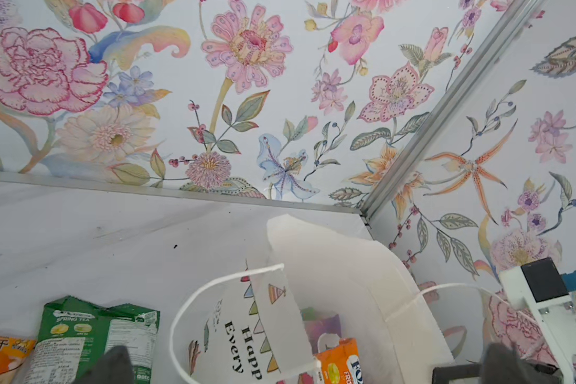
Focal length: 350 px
**If you extend the line from the orange snack packet seen at (x=340, y=360) through the green packet seen at (x=81, y=329) beyond the green packet seen at (x=81, y=329), does it keep heading right or left horizontally?
Options: left | right**
left

**With a left-right mirroring error, which side of the gripper would the green packet seen at (x=81, y=329) show up on in the camera image, right or left?
Options: left | right**
right

